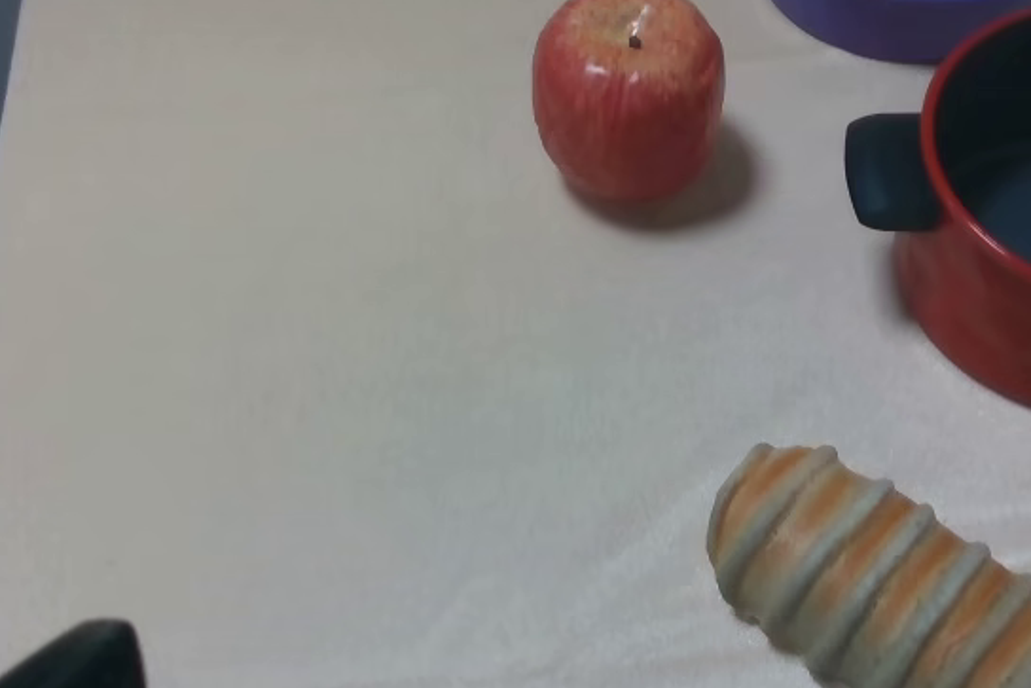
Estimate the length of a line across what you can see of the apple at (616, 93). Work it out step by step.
Physical span ≈ 7.2 cm
Edges: (533, 93), (723, 93)
Span in pixels = 723 - 533 = 190 px
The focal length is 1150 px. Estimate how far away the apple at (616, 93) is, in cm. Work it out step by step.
Distance = focal length · physical span / span in pixels = 1150 · 7.2 / 190 = 43.6 cm
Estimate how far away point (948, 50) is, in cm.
50.8
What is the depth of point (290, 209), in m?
0.489
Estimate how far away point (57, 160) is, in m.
0.510
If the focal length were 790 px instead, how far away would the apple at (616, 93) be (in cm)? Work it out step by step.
Distance = focal length · physical span / span in pixels = 790 · 7.2 / 190 = 29.9 cm
